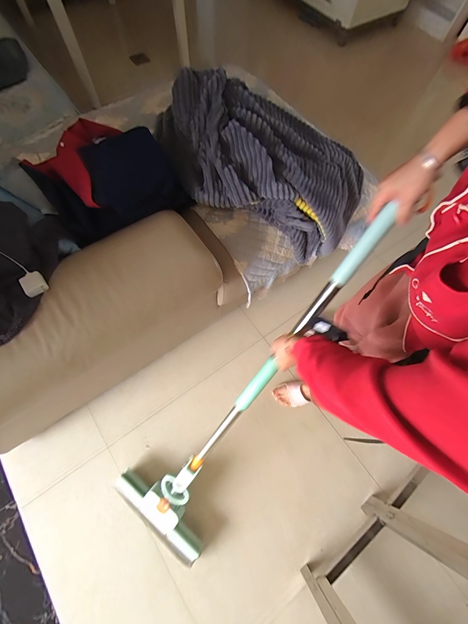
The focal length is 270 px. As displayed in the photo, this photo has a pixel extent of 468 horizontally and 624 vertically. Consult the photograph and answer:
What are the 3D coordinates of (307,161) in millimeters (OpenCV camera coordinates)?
(261, -534, 944)

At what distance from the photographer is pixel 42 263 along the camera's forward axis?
80.7cm

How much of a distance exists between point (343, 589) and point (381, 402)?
1.27 metres

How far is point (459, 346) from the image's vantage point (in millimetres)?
180

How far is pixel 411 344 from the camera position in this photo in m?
0.42

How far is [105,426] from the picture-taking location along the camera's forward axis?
111.0 cm

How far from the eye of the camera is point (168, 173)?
89.5cm

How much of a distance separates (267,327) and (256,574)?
94.4 centimetres

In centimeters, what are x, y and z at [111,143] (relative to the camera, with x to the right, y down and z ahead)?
(-37.2, -51.2, 80.8)

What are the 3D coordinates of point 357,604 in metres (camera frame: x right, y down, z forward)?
(0.453, 1.071, 0.976)

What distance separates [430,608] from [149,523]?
41.46 inches

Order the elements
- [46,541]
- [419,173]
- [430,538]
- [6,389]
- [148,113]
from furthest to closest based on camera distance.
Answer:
[148,113] → [46,541] → [430,538] → [6,389] → [419,173]

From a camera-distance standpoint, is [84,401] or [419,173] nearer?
[419,173]

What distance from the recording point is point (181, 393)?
3.893 ft

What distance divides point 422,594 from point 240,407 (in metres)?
1.09

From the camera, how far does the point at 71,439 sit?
1.08 m

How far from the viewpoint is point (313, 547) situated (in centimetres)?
100.6

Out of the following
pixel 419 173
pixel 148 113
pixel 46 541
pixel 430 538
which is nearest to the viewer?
pixel 419 173

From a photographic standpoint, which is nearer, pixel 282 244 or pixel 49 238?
pixel 49 238

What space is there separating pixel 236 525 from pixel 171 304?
34.78 inches

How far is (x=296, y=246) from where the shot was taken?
3.307ft

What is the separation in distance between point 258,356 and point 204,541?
730mm

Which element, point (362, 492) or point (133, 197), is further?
point (362, 492)
